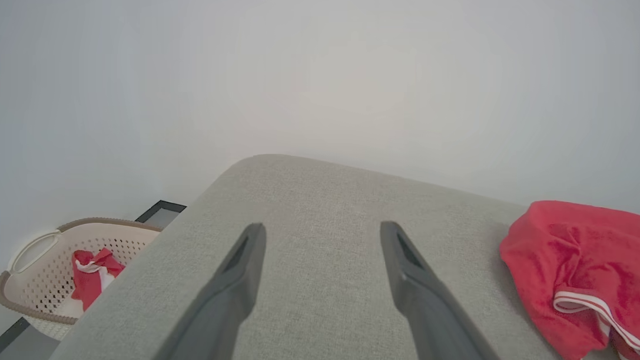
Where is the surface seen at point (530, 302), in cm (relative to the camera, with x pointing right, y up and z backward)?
(21.1, -12.3, -27.7)

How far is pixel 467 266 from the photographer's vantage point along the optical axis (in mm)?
333

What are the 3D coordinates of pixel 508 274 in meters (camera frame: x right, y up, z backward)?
(0.220, -0.111, -0.327)

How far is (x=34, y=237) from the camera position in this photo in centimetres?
55.5

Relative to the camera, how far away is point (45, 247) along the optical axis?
1.893 feet

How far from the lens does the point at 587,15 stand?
479 millimetres

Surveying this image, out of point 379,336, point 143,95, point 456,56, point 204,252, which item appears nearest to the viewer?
point 379,336

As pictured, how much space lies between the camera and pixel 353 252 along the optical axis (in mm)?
341

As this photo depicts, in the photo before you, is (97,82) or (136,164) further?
(136,164)

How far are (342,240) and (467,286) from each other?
0.488 feet

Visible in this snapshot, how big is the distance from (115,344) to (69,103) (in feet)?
1.777

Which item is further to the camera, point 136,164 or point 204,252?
point 136,164

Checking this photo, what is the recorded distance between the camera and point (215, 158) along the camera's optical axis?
2.476ft

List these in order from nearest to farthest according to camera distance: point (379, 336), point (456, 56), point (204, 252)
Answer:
point (379, 336) < point (204, 252) < point (456, 56)

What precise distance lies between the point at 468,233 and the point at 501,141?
346 millimetres

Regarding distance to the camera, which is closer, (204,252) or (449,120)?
(204,252)

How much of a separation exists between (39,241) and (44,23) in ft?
1.357

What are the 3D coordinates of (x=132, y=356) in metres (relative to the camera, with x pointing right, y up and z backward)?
(-0.163, -0.153, -0.244)

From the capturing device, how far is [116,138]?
0.703 m

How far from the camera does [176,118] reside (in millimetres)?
718

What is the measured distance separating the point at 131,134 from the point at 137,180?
136 millimetres

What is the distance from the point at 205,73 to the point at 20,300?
0.566 meters

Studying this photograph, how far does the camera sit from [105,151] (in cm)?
68.0
